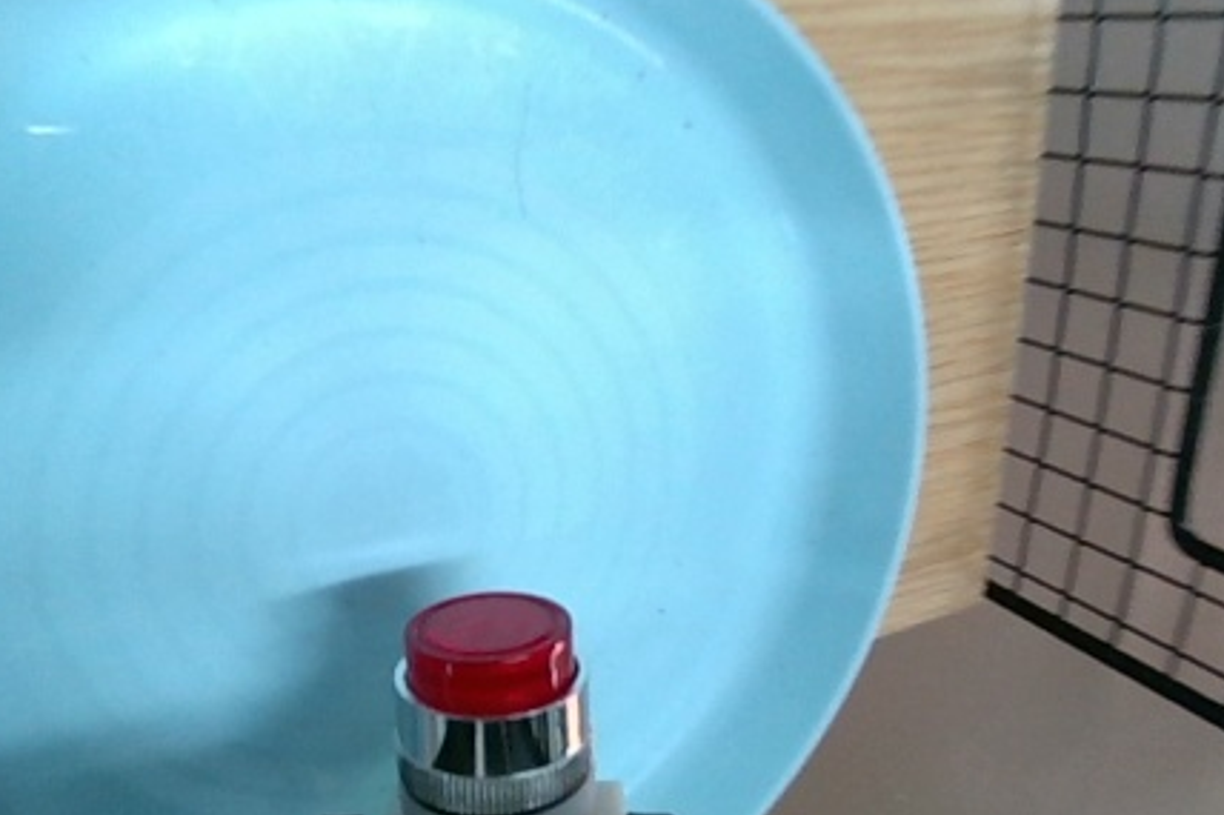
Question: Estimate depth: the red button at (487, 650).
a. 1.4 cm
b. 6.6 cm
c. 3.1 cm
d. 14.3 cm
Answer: d.

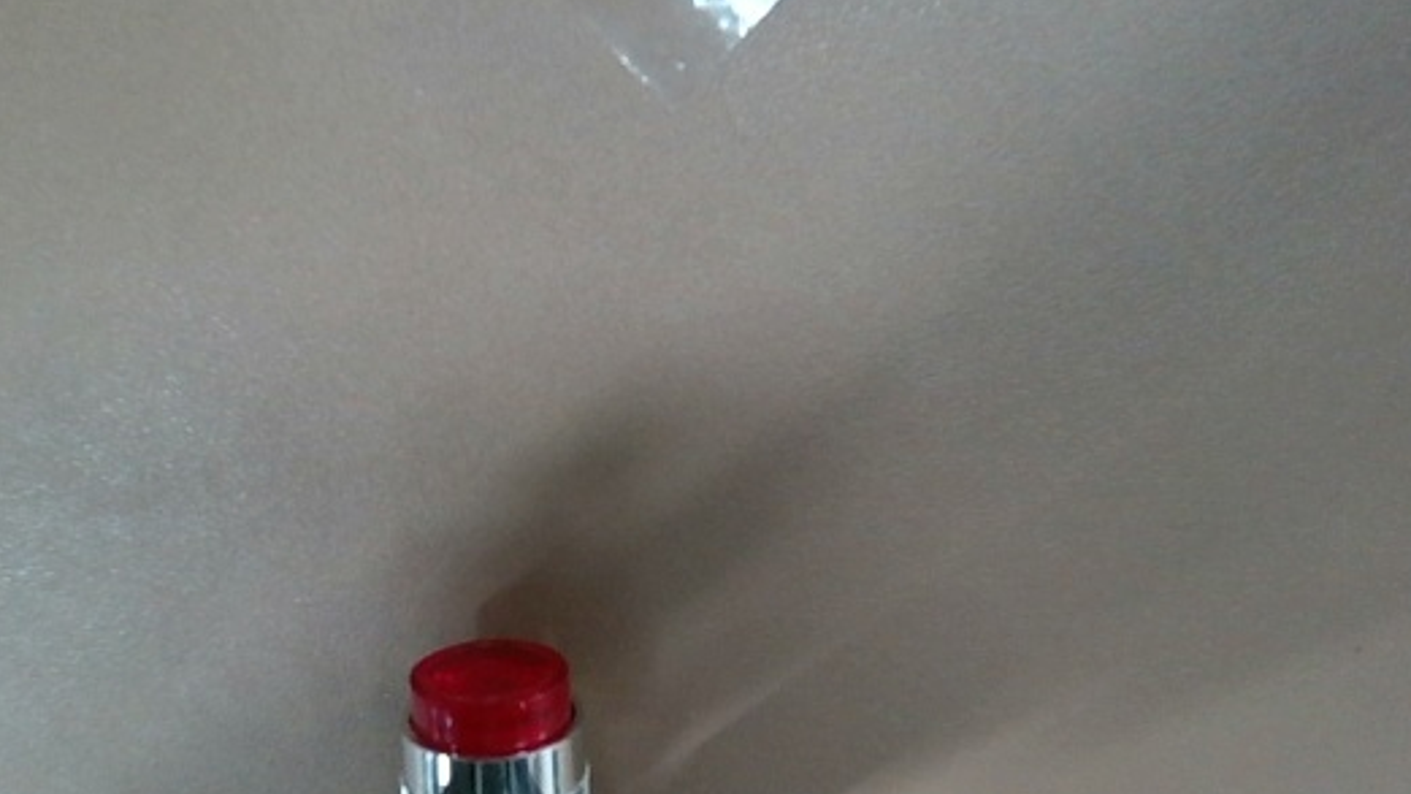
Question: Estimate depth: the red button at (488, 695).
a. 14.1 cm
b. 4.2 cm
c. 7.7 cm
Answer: a.

